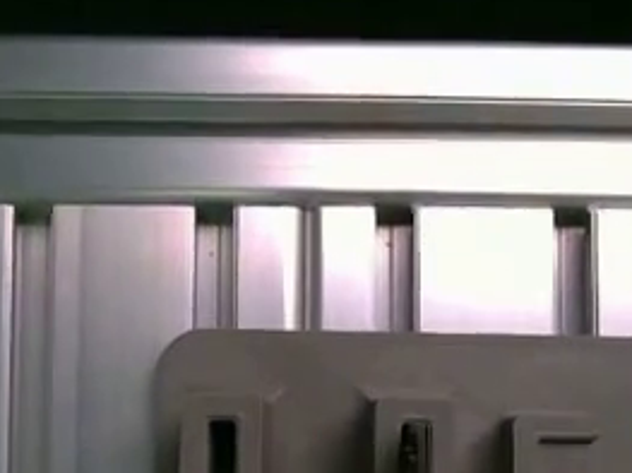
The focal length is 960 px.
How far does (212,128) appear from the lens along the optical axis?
0.217 metres

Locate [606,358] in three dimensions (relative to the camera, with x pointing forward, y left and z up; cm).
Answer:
(19.8, -6.2, -2.6)

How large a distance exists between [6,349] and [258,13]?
870 millimetres

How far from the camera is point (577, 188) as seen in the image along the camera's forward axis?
0.213m

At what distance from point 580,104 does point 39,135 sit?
0.119 meters

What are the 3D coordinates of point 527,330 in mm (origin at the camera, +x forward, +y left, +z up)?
(205, -46, -20)

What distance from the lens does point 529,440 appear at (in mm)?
186

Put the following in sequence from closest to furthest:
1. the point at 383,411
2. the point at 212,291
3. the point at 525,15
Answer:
the point at 383,411 < the point at 212,291 < the point at 525,15

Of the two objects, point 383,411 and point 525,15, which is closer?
point 383,411

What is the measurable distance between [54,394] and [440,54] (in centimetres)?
11.3

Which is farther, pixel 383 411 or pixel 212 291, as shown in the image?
pixel 212 291

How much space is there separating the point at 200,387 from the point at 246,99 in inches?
2.51

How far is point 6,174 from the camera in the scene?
0.701 feet

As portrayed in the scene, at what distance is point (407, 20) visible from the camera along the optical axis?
3.417 ft

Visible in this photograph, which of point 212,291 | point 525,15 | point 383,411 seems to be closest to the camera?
point 383,411

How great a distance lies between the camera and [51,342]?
0.679ft

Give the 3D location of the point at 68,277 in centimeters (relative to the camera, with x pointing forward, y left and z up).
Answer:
(20.9, 5.3, -0.9)

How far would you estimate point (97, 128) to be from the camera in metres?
0.217

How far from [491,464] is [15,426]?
10.2 cm

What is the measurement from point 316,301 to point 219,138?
4.2 centimetres

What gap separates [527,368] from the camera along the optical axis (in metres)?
0.198

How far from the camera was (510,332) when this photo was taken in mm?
205
